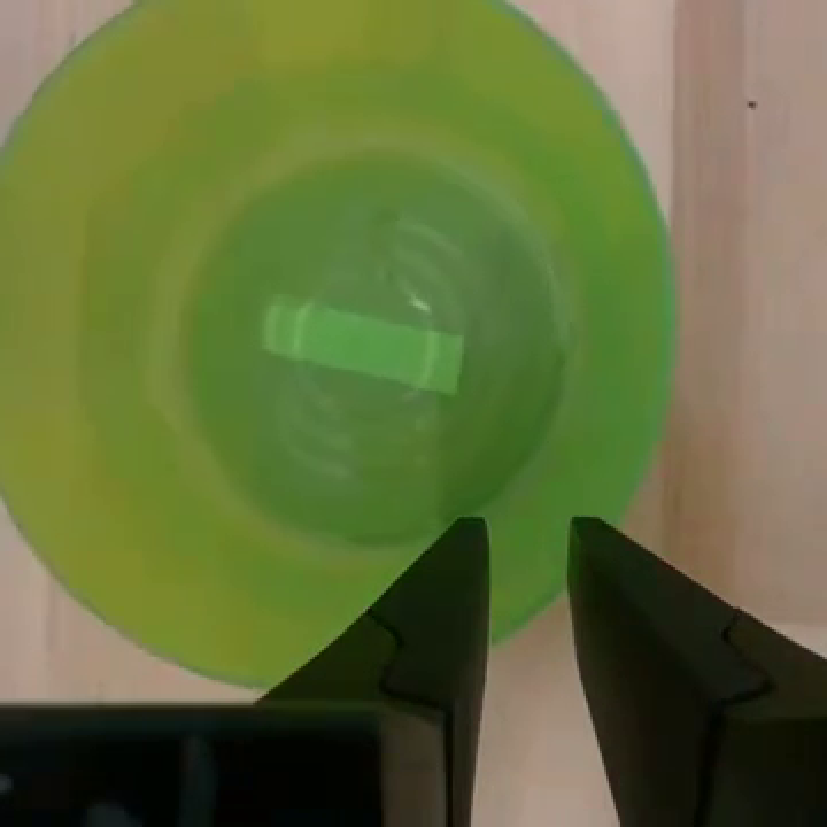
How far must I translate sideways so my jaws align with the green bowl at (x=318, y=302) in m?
0.044 left

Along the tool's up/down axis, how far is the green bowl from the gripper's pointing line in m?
0.022 up

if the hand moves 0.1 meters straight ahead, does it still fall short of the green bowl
no

